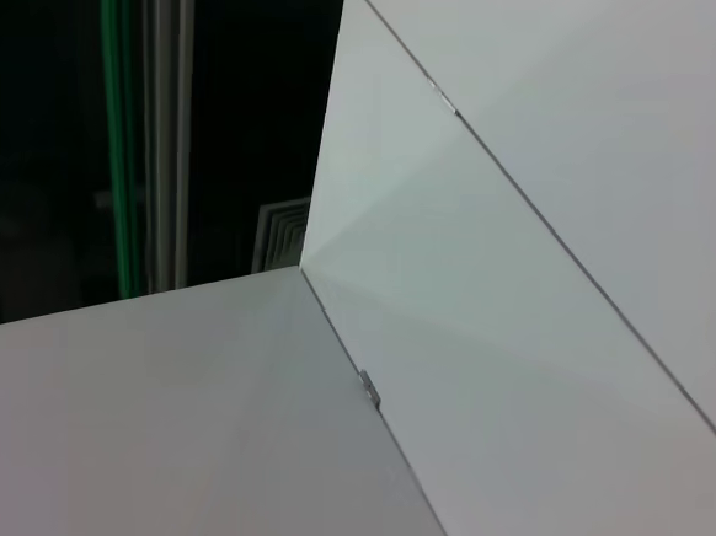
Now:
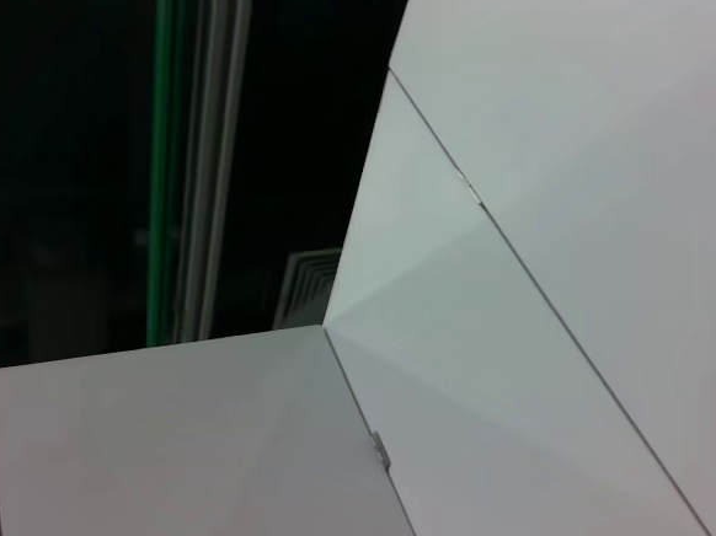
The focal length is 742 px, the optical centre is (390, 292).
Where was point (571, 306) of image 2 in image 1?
[562, 212]
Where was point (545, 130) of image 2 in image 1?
[523, 21]
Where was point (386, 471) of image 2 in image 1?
[377, 408]
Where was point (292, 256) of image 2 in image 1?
[263, 208]
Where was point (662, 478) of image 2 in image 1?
[669, 383]
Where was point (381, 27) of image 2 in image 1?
out of view
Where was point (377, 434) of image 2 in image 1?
[364, 372]
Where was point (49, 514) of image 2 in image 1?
[28, 478]
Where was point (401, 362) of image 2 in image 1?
[384, 294]
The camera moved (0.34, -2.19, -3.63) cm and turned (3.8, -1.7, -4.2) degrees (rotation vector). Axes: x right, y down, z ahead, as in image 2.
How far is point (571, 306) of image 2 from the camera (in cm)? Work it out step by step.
Match in image 1: (562, 212)
Lens distortion: small
With the camera's turn undone = (562, 212) rotated by (-3.8, 1.7, 4.2) degrees = (588, 275)
Shift in y = 275 − 306 = -31 px
Pixels from centre = 275 − 292 = -17 px
Depth = (focal length × move down − pixels from centre × move ahead) ÷ shift = (742 × (-2.19) − (-17) × (-3.63)) ÷ (-31) = (-1624.98 − 61.71) ÷ (-31) = -1686.69 ÷ (-31) = 54.4 cm
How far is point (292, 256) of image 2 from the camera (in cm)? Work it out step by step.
Match in image 1: (263, 208)
Lens distortion: small
With the camera's turn undone = (263, 208) rotated by (-3.8, 1.7, 4.2) degrees = (291, 250)
Shift in y = 250 − 256 = -6 px, too small to triangulate
Depth ≈ 292.4 cm
